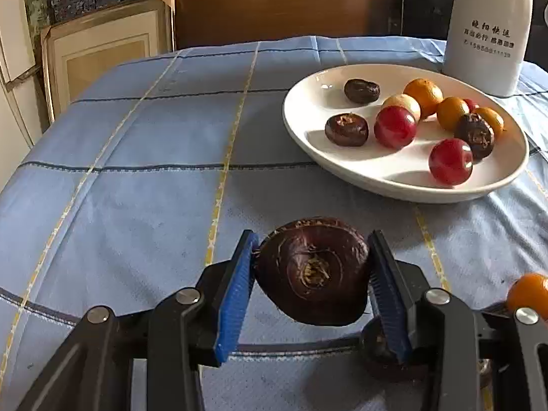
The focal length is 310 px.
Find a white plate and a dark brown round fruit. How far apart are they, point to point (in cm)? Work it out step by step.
White plate: at (306, 103), depth ≈ 33.5 cm
Dark brown round fruit: at (361, 91), depth ≈ 35.2 cm
Gap across the image ≈ 6.7 cm
Depth gap = 35.2 − 33.5 = 1.7 cm
Total distance = √(gap across the image² + depth gap²) = √(6.7² + 1.7²) = 6.9 cm
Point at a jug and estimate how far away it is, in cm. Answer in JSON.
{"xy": [490, 21], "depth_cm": 36.7}
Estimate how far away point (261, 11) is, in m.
1.044
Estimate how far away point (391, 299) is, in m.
0.079
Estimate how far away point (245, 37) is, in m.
1.079
